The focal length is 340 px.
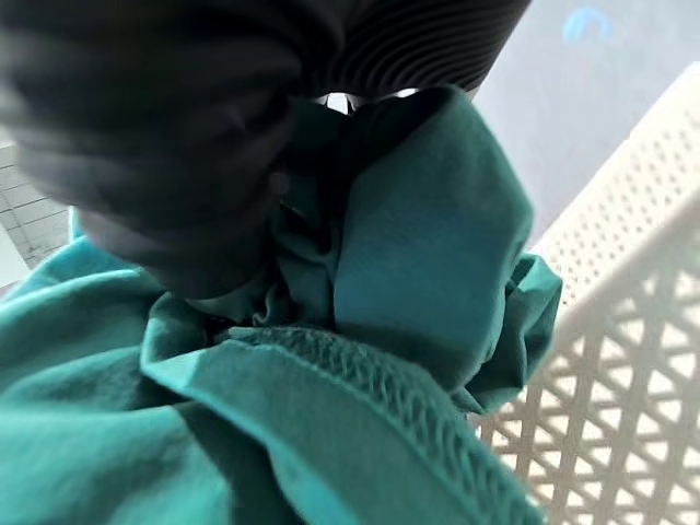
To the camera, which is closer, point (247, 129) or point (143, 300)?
point (247, 129)

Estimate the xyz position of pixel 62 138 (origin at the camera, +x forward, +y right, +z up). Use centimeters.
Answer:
(5.0, -3.9, 2.0)

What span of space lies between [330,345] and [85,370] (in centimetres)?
5.4

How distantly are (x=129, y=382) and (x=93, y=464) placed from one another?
1.7cm

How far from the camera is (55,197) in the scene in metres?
0.063

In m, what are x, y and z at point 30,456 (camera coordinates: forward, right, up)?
(0.063, -0.056, -0.033)

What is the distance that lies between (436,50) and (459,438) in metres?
0.077

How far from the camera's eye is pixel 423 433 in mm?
66

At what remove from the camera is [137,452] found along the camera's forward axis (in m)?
0.066

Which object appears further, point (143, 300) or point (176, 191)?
point (143, 300)

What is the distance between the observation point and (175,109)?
5.2 centimetres

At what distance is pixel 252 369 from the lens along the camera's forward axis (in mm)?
71

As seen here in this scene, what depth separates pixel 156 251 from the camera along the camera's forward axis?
0.071 meters

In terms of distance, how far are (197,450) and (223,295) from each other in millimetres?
32

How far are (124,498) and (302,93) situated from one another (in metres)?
0.085

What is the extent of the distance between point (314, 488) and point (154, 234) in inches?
2.23

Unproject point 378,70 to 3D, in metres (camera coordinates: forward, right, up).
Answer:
(0.073, 0.010, 0.044)

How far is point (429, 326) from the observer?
7.6 centimetres

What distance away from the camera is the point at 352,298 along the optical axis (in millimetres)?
76

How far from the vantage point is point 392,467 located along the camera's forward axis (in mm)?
65
